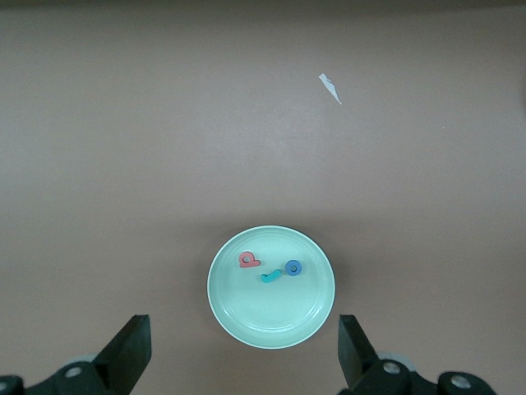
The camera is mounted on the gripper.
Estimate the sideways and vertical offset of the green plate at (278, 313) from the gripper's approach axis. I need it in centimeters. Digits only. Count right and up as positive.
3.0, -15.1
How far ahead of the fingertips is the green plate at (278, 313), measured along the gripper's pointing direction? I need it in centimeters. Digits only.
34.3
